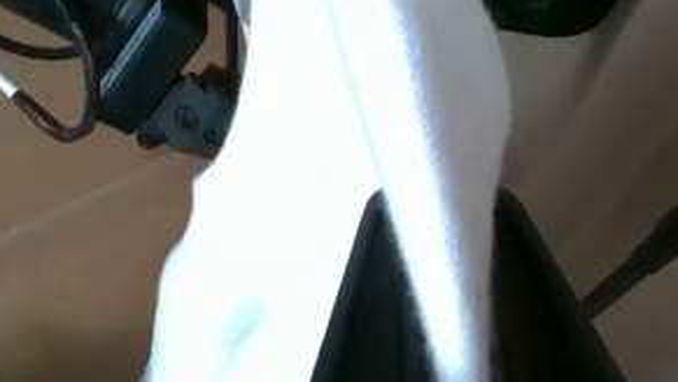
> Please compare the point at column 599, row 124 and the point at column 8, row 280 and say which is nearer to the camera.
the point at column 599, row 124
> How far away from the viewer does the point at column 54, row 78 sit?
about 4.8 feet
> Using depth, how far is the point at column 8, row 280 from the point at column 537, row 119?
about 3.0 feet
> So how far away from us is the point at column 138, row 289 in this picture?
about 4.3 feet
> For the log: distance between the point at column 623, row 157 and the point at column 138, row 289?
about 2.7 feet
